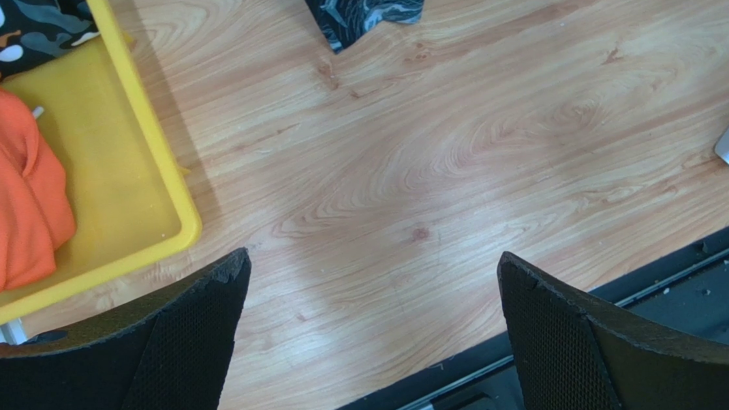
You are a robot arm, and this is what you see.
How far does the camera sit from the yellow tray (m)? Roughly is fine. Format: JSON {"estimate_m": 0.37}
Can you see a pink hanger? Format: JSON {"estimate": false}
camouflage cloth visible? Format: JSON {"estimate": true}
